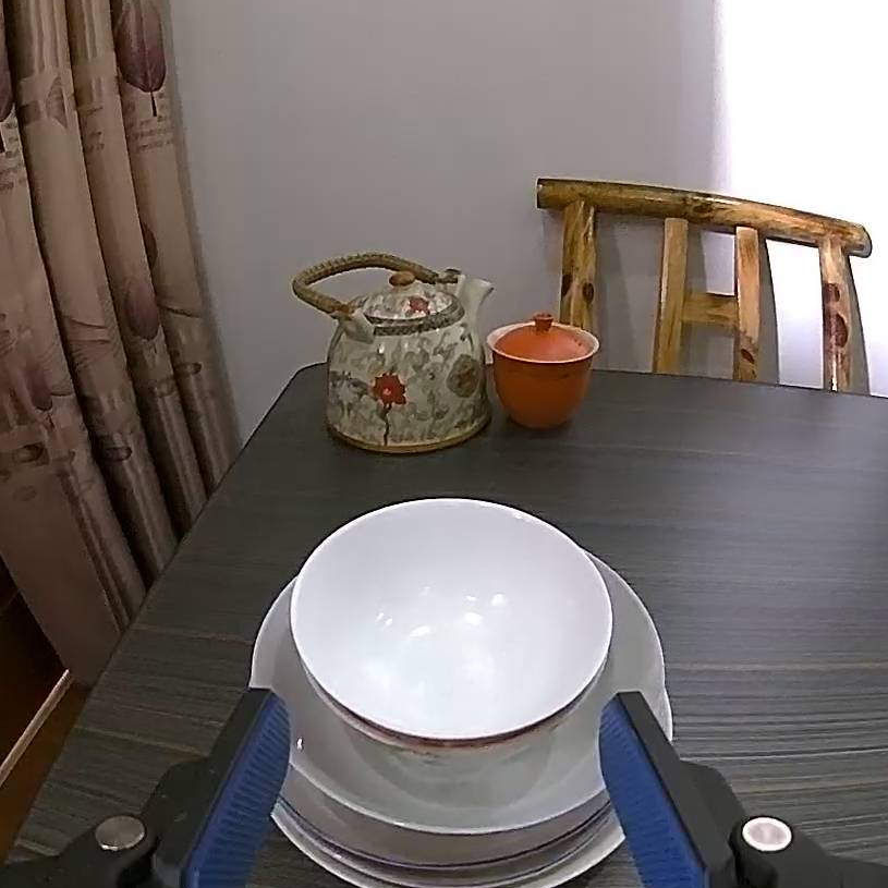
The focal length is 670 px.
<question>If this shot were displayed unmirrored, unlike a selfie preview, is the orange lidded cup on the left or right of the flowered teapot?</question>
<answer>right</answer>
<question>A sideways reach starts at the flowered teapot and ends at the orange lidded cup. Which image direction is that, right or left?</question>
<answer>right</answer>
